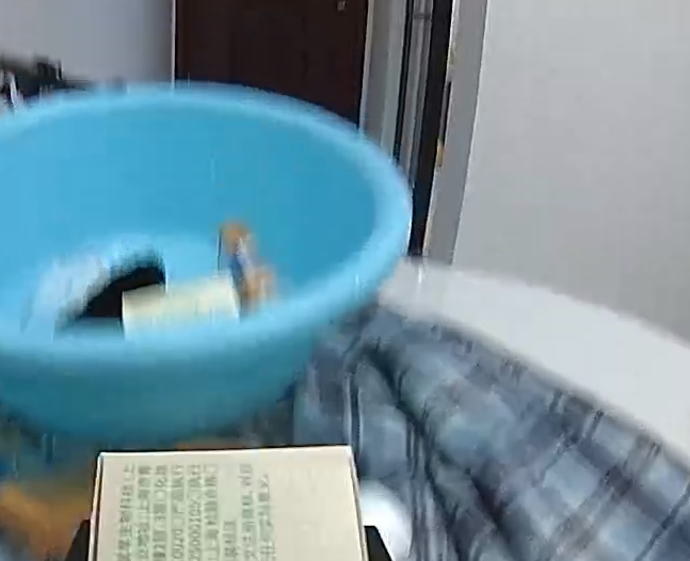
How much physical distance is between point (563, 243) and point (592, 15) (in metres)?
0.616

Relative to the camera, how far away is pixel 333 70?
410.6cm

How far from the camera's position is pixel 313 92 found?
13.647ft

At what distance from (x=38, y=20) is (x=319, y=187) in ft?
6.022

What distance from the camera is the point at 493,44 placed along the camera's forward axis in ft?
4.967

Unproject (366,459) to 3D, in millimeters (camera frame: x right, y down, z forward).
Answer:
(12, 89, 323)

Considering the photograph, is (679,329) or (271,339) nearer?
(271,339)

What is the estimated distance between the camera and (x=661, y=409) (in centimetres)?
45.5

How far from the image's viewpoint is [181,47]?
3.978 meters

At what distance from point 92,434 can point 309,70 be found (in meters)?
4.058

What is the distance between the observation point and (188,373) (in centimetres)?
27.6

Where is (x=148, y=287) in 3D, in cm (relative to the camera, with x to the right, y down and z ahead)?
(-11.4, 0.3, 37.1)

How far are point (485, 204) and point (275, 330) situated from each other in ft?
4.904

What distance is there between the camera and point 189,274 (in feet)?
1.524

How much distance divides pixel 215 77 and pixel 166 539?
428.7 cm

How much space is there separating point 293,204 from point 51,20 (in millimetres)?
1906

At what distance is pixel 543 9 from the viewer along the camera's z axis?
1479mm

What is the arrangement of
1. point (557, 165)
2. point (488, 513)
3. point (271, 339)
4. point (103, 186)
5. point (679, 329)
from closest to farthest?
point (271, 339)
point (488, 513)
point (103, 186)
point (557, 165)
point (679, 329)

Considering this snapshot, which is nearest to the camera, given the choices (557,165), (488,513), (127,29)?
(488,513)

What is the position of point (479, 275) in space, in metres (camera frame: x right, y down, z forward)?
(0.132, -0.007, 0.637)

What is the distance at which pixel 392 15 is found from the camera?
129.17 inches

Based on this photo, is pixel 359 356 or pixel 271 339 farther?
pixel 359 356
